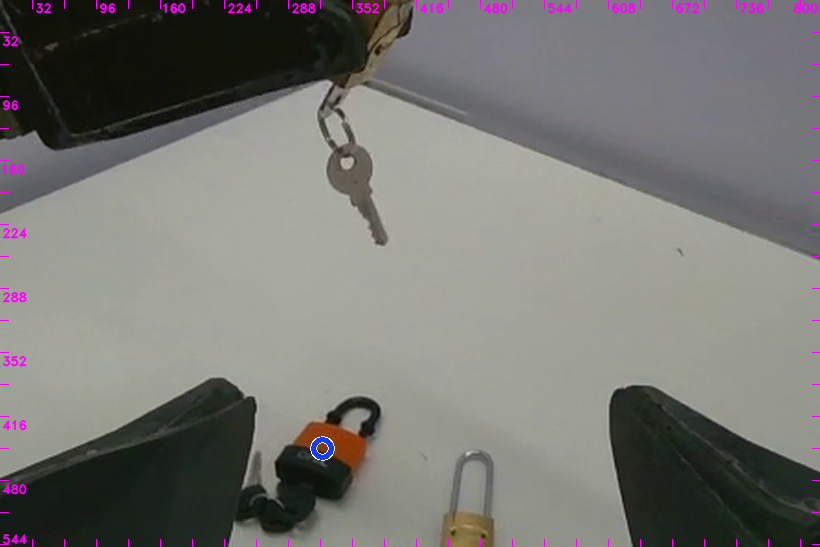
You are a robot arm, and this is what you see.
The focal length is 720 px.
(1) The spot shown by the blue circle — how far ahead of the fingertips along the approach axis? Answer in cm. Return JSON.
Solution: {"estimate_cm": 13.9}
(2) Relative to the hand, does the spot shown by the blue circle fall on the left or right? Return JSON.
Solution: {"estimate": "left"}
